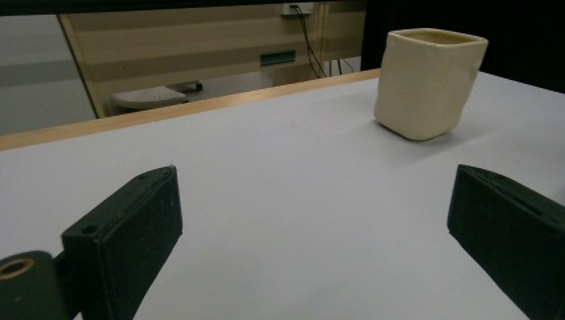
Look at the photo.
### How distant is point (331,66) from point (200,114)? Give it in millimetres.
1517

### Need the farther of point (320,216) and point (289,71) from the camera.
point (289,71)

### I need to know if point (343,243) is closer than 320mm to the camera.
Yes

### What is the depth value of point (16,54)? Give it in millimetres.
1040

